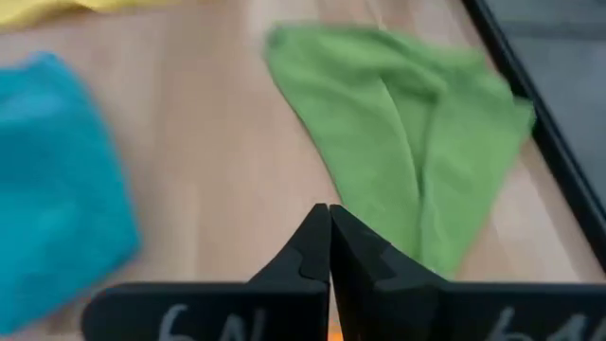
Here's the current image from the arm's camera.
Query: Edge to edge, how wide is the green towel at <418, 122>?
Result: ~27.8 cm
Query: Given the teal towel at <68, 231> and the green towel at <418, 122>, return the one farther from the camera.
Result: the green towel
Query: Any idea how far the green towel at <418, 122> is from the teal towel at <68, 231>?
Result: ~31.9 cm
